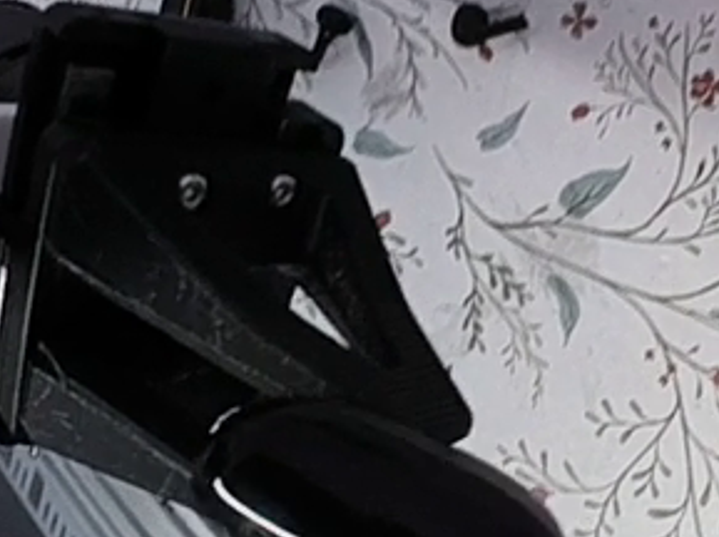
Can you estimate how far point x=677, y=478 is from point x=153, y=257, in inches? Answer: 8.8 in
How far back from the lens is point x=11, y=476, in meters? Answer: 0.560 m
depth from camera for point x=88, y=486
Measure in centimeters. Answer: 50.0 cm
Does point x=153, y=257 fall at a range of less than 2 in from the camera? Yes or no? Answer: no
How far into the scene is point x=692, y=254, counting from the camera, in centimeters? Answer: 28.3 cm
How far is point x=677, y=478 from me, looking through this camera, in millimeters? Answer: 285 mm
